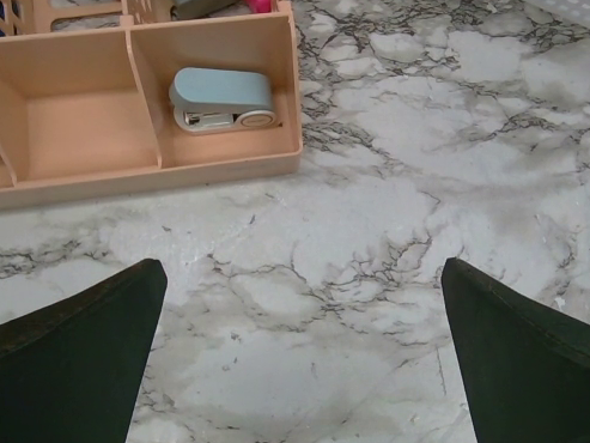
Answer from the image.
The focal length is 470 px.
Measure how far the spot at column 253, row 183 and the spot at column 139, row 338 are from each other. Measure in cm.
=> About 19.3 cm.
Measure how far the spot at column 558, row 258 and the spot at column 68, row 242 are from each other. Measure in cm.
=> About 32.8 cm.
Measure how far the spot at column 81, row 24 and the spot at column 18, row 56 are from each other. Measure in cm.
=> About 9.8 cm.
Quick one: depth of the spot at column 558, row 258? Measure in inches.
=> About 12.4 in.
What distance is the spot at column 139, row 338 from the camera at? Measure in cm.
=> About 13.2 cm.
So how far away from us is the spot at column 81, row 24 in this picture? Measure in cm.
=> About 32.9 cm.
